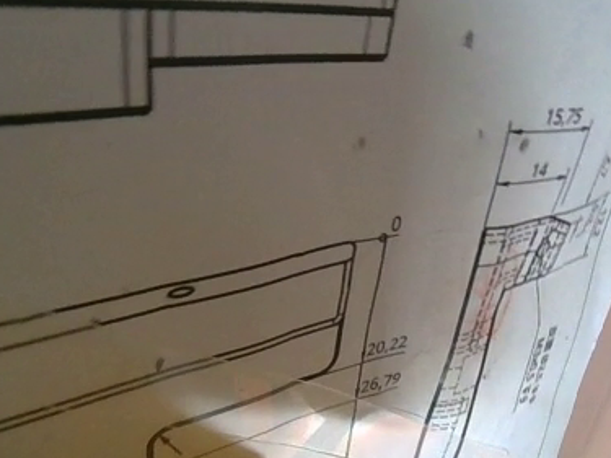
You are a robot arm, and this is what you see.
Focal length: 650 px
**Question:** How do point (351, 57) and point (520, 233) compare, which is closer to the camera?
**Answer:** point (351, 57)

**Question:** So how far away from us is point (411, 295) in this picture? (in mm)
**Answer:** around 91 mm

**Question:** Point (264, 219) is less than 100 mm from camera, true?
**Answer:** yes

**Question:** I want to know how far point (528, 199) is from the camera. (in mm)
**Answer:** around 97 mm

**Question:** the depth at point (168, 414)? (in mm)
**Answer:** around 73 mm

